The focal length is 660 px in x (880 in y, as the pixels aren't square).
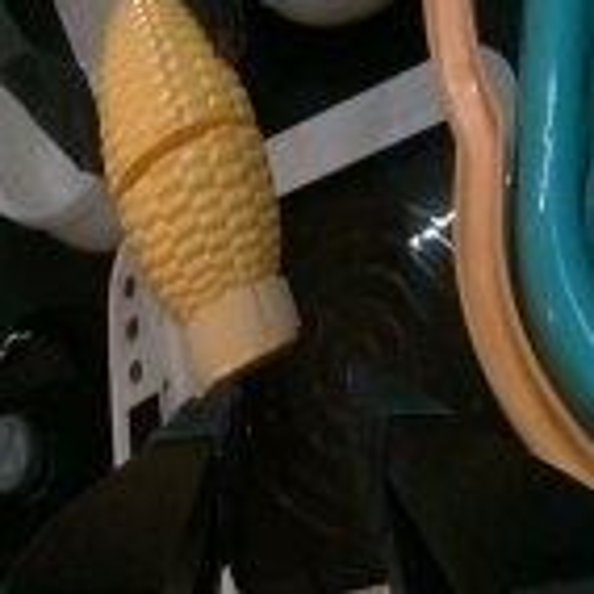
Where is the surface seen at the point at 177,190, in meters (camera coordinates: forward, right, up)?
(0.153, -0.028, 0.019)

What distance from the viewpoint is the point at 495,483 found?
3.66 inches

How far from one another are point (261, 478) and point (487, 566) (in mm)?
169

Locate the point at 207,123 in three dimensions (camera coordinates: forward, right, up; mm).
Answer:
(155, -21, 31)

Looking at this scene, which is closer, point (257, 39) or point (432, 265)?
point (432, 265)

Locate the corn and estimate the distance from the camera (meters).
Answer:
[194,177], 0.153 meters

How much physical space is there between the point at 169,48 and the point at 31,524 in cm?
20.4

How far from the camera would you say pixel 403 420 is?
0.379ft

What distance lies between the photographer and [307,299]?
26.0 centimetres

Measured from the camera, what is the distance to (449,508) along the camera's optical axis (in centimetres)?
9.4

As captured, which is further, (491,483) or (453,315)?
(453,315)

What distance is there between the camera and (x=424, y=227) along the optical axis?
0.247 metres

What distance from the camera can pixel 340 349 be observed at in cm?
24.9

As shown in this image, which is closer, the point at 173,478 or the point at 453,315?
the point at 173,478

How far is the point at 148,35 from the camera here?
0.526 ft

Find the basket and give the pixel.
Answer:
(583, 211)

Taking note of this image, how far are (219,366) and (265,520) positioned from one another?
10.2cm

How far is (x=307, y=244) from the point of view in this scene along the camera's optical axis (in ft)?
0.868

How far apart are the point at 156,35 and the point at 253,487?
133 mm
